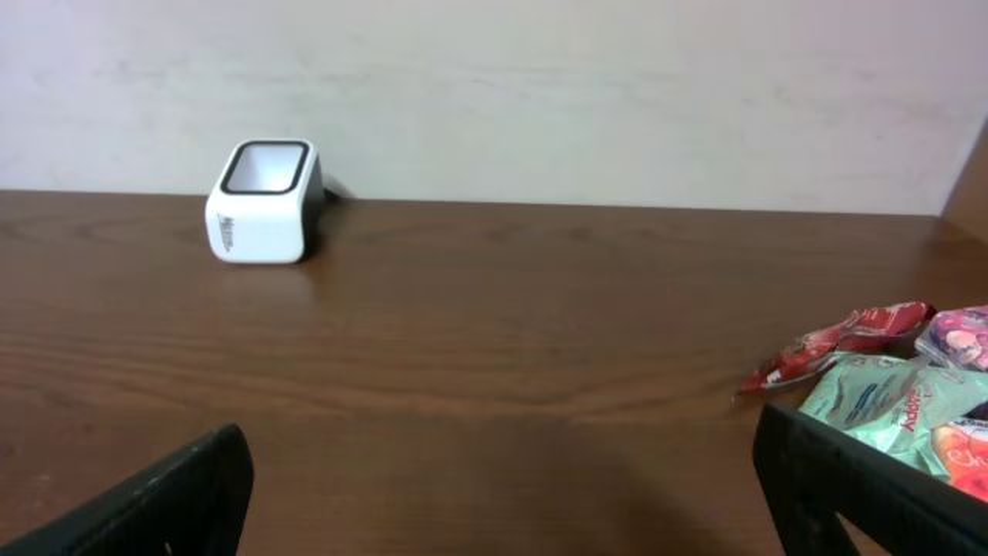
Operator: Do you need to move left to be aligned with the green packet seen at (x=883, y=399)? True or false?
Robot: False
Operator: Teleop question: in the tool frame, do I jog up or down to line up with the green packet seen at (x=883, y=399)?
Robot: Down
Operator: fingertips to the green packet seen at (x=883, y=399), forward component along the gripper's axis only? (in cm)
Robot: 16.6 cm
